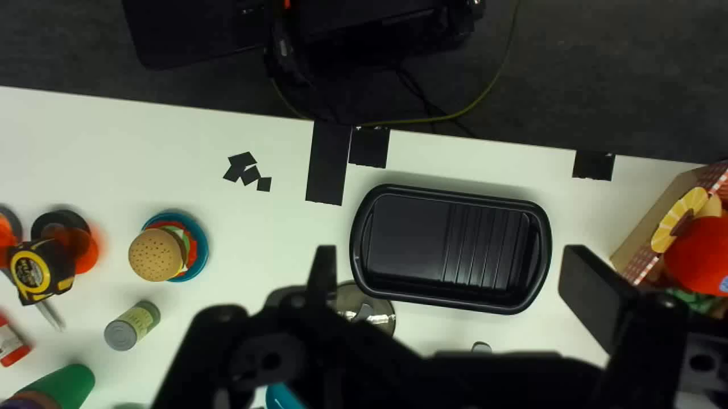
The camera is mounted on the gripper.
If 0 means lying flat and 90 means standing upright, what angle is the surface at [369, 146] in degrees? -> 2
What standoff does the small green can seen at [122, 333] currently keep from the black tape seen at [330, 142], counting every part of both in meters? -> 0.27
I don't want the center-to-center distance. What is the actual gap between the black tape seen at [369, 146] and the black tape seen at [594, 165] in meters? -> 0.24
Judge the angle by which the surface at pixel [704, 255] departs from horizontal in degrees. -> 64
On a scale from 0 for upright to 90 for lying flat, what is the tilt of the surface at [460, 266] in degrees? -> 89
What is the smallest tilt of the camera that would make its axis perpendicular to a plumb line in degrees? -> 79
